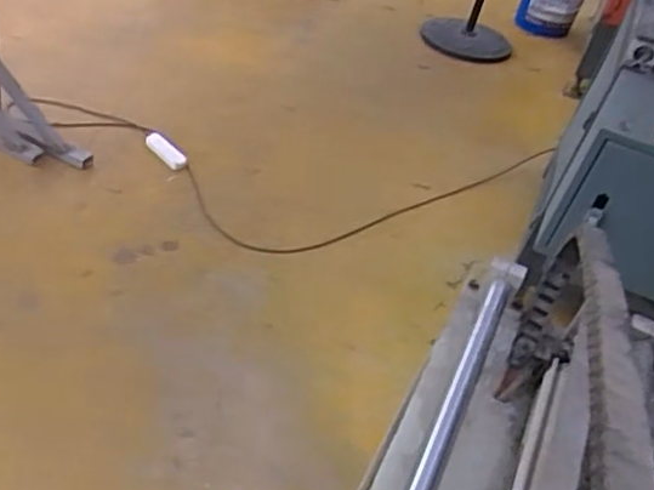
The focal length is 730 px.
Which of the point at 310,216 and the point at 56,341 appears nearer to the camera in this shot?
the point at 56,341

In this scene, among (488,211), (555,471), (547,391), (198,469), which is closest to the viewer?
(555,471)

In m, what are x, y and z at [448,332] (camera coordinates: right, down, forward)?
(0.159, 0.118, 1.054)

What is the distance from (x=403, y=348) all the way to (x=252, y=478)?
1.860ft

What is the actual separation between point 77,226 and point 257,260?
54.8 cm

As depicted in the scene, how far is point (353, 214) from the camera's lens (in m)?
2.37

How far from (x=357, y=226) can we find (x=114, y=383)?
0.94 meters

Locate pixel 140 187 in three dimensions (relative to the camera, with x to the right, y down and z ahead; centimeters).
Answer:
(-59.7, -18.3, 225.0)

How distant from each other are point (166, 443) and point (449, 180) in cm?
138.9

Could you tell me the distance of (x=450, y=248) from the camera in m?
2.28

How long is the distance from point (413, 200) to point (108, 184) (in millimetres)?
991

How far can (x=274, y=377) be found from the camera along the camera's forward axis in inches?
72.19

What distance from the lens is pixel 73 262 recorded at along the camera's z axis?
6.402 ft

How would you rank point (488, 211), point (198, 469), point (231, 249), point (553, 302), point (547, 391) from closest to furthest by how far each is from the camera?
point (547, 391), point (553, 302), point (198, 469), point (231, 249), point (488, 211)

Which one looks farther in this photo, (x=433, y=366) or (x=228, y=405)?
(x=228, y=405)

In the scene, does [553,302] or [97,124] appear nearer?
[553,302]

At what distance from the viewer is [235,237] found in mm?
2196

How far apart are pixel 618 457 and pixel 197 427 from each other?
1.32 m

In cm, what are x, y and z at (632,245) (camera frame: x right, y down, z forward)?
(62.2, -0.4, 165.4)

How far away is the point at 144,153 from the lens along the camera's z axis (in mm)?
2377

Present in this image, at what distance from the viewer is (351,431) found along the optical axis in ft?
5.66

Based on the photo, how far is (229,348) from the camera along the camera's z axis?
1.88 metres

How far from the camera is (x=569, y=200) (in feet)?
5.55
